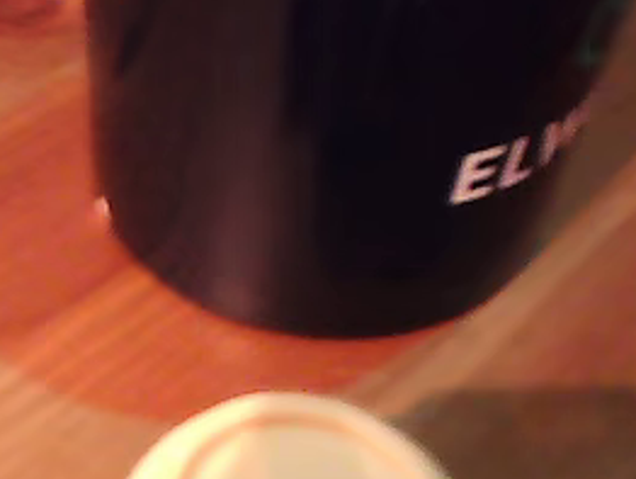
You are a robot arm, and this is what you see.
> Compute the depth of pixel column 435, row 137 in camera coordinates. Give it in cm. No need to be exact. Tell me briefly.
In camera coordinates, pixel column 435, row 137 has a depth of 15 centimeters.
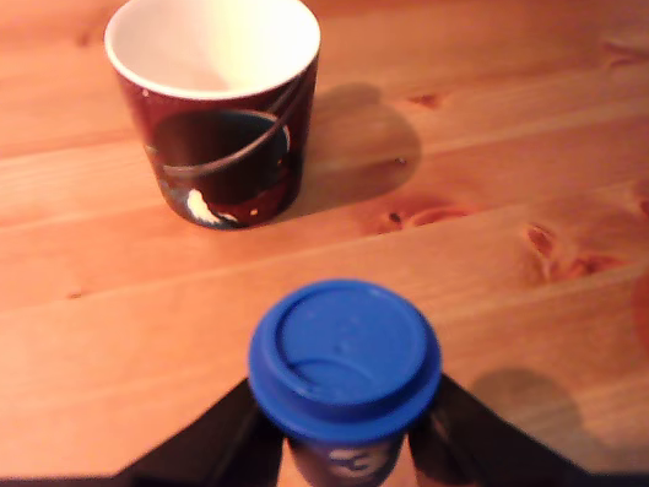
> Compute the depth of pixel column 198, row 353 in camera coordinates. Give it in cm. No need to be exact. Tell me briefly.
In camera coordinates, pixel column 198, row 353 has a depth of 22 centimeters.
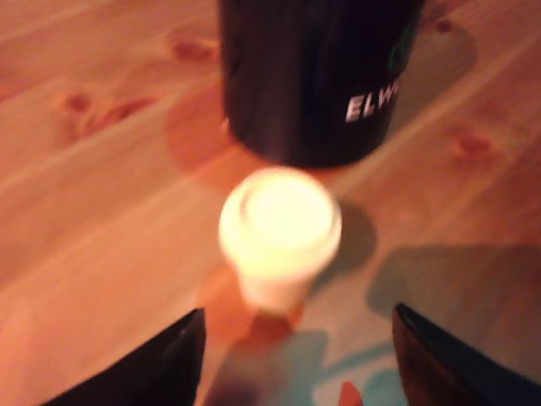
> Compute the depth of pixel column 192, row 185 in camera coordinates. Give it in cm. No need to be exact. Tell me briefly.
In camera coordinates, pixel column 192, row 185 has a depth of 20 centimeters.
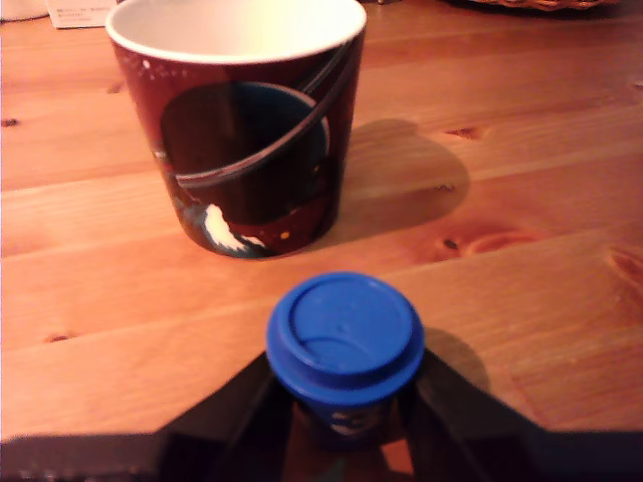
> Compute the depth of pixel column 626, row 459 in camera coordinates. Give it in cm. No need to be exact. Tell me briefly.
In camera coordinates, pixel column 626, row 459 has a depth of 5 centimeters.
